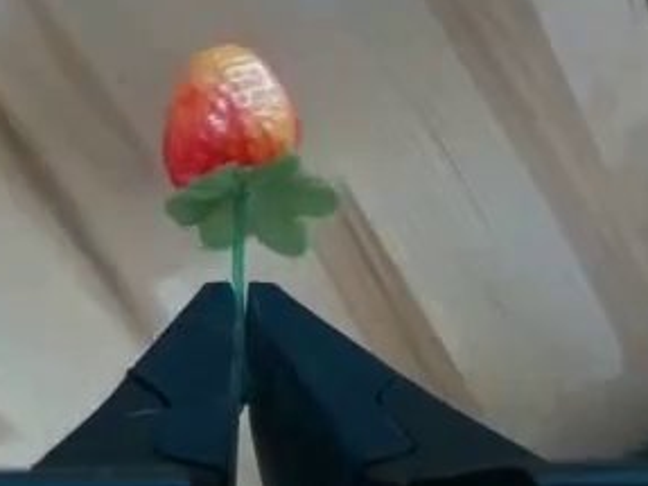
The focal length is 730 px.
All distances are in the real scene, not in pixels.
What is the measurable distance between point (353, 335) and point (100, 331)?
0.171 feet

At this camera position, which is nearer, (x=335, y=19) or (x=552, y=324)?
(x=335, y=19)

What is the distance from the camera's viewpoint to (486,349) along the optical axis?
166mm

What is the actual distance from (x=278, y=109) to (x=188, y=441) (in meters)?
0.07

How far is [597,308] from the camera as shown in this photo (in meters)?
0.17

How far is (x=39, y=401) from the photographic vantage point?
0.493 ft

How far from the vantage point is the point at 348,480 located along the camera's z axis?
0.06 meters

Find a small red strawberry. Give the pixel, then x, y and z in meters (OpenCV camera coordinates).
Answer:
[231,116], at (-0.015, -0.020, 0.113)

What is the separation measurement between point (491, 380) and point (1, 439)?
0.349 ft

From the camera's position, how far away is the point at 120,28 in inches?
4.84

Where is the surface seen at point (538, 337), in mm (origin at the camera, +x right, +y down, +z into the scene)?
(44, 20, 167)

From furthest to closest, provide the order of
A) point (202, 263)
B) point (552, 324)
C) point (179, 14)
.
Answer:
point (552, 324) > point (202, 263) > point (179, 14)

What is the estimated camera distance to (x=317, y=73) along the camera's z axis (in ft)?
0.44

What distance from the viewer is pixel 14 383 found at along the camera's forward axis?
14.7 cm

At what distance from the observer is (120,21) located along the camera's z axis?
0.12 metres

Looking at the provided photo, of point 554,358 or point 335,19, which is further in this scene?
point 554,358

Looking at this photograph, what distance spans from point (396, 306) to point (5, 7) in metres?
0.10

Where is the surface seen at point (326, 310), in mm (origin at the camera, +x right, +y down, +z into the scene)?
(0, 14, 155)
